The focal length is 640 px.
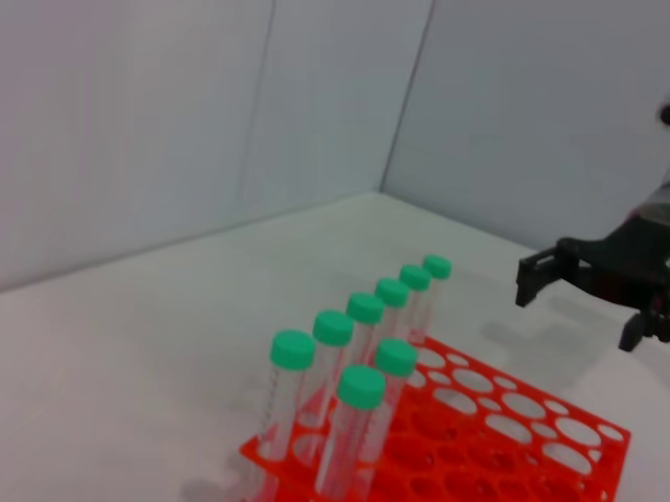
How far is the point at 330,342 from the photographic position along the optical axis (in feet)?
1.058

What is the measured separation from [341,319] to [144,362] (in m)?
0.193

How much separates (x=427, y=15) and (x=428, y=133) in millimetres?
166

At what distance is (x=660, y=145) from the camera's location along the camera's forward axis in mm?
841

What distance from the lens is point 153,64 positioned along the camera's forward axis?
52.9cm

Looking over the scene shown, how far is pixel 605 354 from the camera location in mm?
661

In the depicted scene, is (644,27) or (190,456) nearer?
(190,456)

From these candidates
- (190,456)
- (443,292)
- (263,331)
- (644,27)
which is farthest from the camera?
(644,27)

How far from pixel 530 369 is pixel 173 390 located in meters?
0.329

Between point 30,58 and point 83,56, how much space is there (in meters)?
0.042

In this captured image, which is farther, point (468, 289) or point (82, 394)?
point (468, 289)

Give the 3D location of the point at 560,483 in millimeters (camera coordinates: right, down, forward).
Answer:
(130, 129, 360)

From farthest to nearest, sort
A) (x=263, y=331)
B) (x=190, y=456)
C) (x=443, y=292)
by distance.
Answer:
(x=443, y=292)
(x=263, y=331)
(x=190, y=456)

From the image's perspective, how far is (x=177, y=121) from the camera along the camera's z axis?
1.899 ft

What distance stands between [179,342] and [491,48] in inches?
25.19

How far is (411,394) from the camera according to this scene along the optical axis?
0.400m

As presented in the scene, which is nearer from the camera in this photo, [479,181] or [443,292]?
[443,292]

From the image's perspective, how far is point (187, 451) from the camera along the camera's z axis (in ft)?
1.263

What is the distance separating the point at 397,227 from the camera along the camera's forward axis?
0.876m

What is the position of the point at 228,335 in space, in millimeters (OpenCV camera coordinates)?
(-80, 66, 517)

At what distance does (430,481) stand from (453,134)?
69.8 cm

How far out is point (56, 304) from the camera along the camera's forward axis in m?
0.498

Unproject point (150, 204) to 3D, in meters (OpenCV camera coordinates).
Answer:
(-0.166, -0.046, 0.596)
